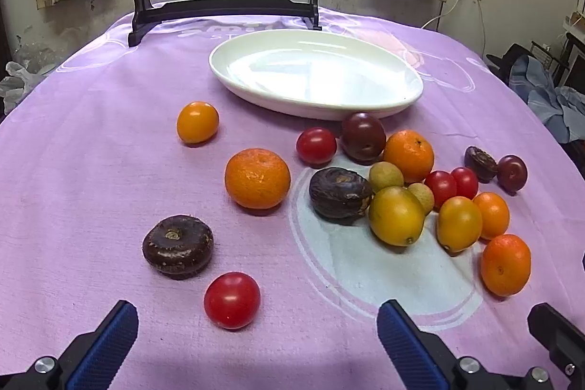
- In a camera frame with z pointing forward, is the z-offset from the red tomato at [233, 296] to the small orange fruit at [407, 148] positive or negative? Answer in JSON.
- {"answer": "positive"}
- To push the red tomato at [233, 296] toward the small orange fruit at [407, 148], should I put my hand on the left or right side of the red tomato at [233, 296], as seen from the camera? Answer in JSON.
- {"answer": "left"}
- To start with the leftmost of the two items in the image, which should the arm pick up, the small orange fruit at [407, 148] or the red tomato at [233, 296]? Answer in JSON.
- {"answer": "the red tomato"}
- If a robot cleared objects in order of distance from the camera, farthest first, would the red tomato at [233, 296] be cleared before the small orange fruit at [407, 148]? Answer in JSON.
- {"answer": "no"}
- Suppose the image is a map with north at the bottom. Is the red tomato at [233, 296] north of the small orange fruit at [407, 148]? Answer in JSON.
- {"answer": "yes"}
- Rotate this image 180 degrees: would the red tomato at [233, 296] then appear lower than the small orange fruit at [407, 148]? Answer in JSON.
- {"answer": "no"}
